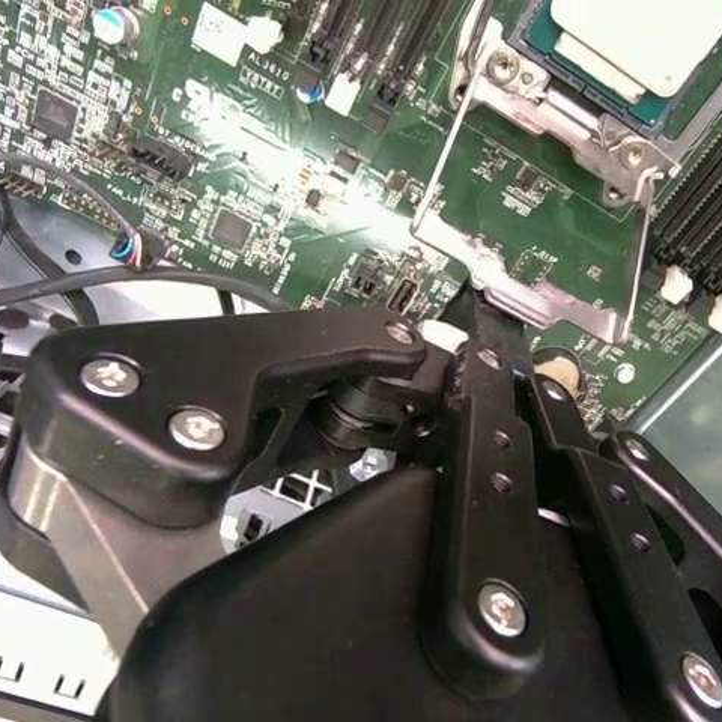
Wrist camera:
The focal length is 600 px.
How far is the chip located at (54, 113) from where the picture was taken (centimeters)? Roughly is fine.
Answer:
18
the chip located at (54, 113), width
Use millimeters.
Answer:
12
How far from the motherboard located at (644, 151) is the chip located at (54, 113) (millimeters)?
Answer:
175
